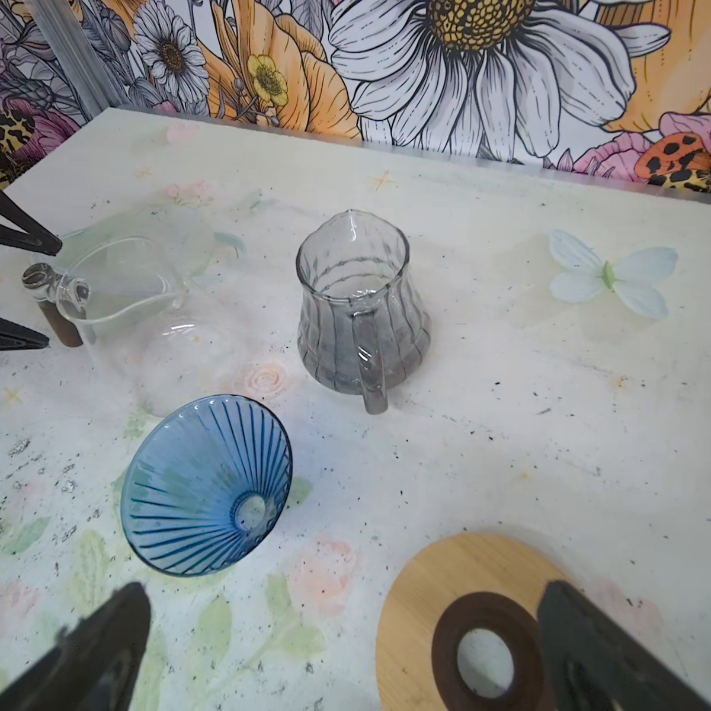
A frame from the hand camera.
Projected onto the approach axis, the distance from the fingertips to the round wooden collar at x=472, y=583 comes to 3 inches.
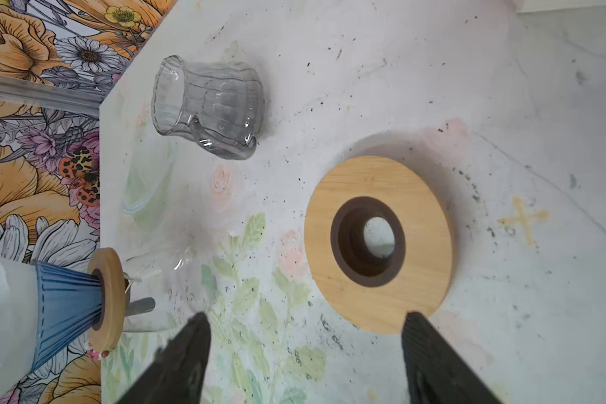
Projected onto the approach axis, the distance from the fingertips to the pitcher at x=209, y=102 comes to 9 inches.
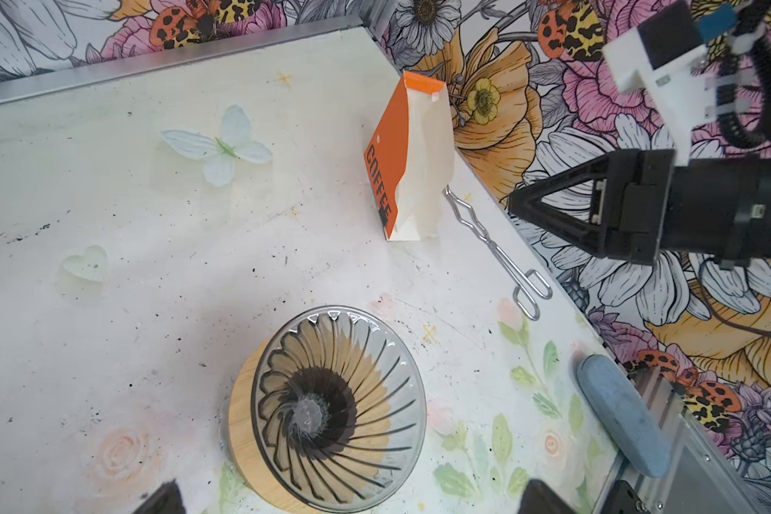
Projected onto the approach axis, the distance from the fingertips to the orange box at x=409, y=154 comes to 15 inches.
